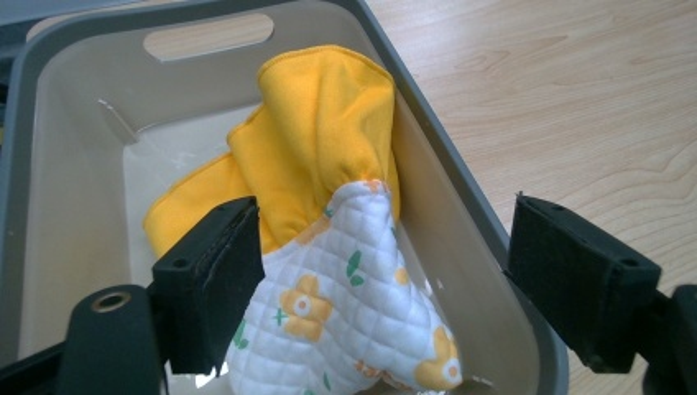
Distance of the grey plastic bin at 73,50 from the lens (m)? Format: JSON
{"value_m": 0.207}
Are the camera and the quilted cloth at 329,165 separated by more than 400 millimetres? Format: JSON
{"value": false}
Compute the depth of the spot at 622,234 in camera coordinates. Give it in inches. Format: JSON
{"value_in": 9.8}
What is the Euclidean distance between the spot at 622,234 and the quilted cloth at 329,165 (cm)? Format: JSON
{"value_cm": 22.5}
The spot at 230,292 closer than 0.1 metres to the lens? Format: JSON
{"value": true}
